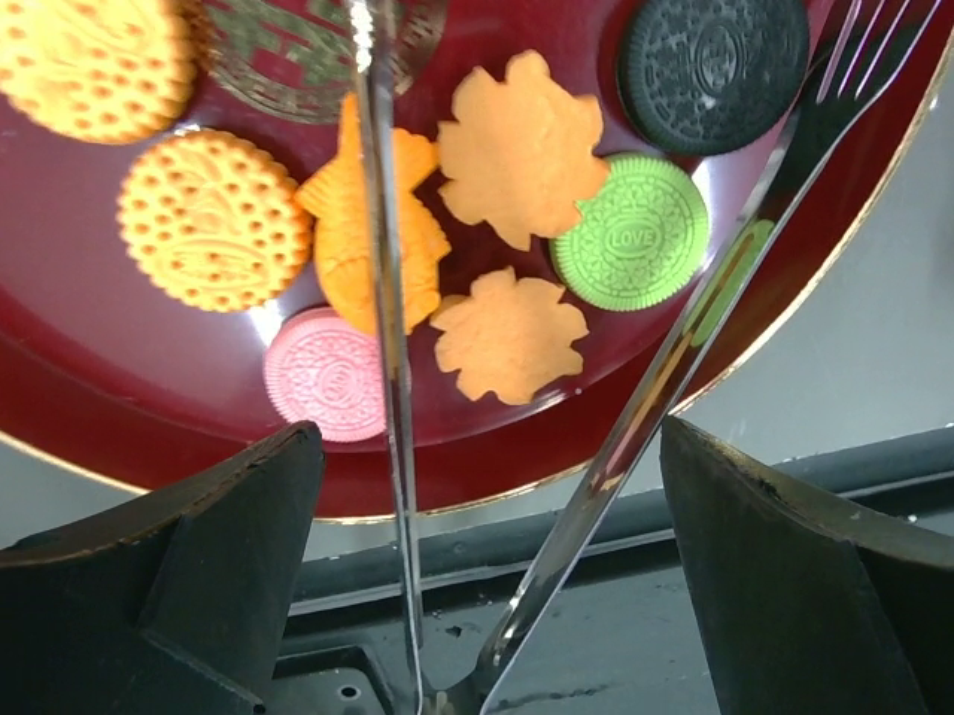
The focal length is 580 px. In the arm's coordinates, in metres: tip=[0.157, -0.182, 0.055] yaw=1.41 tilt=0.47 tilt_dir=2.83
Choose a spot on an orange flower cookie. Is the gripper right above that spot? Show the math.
Orange flower cookie: pixel (517, 163)
Spot straight below the gripper: (482, 385)
Error right in the picture ≈ 0.010 m
Error up in the picture ≈ 0.064 m
Picture right, in the arm's axes = (cos(yaw), sin(yaw)) = (cos(1.41), sin(1.41)) = (0.160, 0.987)
Picture up, in the arm's axes = (-sin(yaw), cos(yaw)) = (-0.987, 0.160)
Move = error right × picture right + error up × picture up = 0.010 × (0.160, 0.987) + 0.064 × (-0.987, 0.160) = (-0.062, 0.020) m
Target = tip + move = (0.157, -0.182) + (-0.062, 0.020) = (0.095, -0.162) m
Distance to move = √((-0.062)² + 0.020²) = 0.065 m
Lined up (within 0.02 m)? 0.065 ≥ 0.02, so no
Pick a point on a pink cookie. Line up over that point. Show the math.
Pink cookie: pixel (322, 368)
Spot straight below the gripper: (482, 385)
Error right in the picture ≈ -0.048 m
Error up in the picture ≈ 0.004 m
Picture right, in the arm's axes = (cos(yaw), sin(yaw)) = (cos(1.41), sin(1.41)) = (0.160, 0.987)
Picture up, in the arm's axes = (-sin(yaw), cos(yaw)) = (-0.987, 0.160)
Move = error right × picture right + error up × picture up = -0.048 × (0.160, 0.987) + 0.004 × (-0.987, 0.160) = (-0.012, -0.047) m
Target = tip + move = (0.157, -0.182) + (-0.012, -0.047) = (0.145, -0.229) m
Distance to move = √((-0.012)² + (-0.047)²) = 0.049 m
Lined up before moving (within 0.02 m)? 0.049 ≥ 0.02, so no
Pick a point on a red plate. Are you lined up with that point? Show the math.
Red plate: pixel (127, 383)
Spot straight below the gripper: (482, 385)
Error right in the picture ≈ -0.112 m
Error up in the picture ≈ -0.001 m
Picture right, in the arm's axes = (cos(yaw), sin(yaw)) = (cos(1.41), sin(1.41)) = (0.160, 0.987)
Picture up, in the arm's axes = (-sin(yaw), cos(yaw)) = (-0.987, 0.160)
Move = error right × picture right + error up × picture up = -0.112 × (0.160, 0.987) + (-0.001) × (-0.987, 0.160) = (-0.017, -0.111) m
Target = tip + move = (0.157, -0.182) + (-0.017, -0.111) = (0.140, -0.293) m
Distance to move = √((-0.017)² + (-0.111)²) = 0.112 m
Lined up (within 0.02 m)? 0.112 ≥ 0.02, so no
